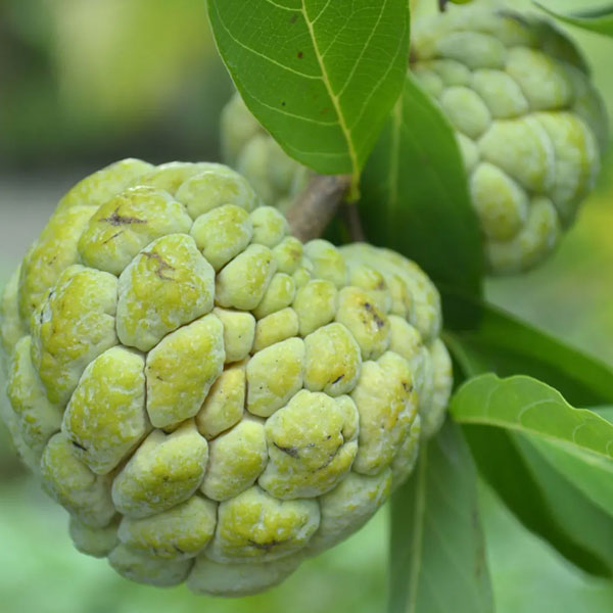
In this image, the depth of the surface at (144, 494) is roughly 24 cm.
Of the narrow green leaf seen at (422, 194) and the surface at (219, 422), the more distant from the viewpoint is the narrow green leaf seen at (422, 194).
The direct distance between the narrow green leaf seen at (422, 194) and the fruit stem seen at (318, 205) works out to 3 cm.
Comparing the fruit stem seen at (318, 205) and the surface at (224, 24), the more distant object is the fruit stem seen at (318, 205).
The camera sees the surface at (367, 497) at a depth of 25 cm.
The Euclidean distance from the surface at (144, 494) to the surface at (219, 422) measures 2 cm.
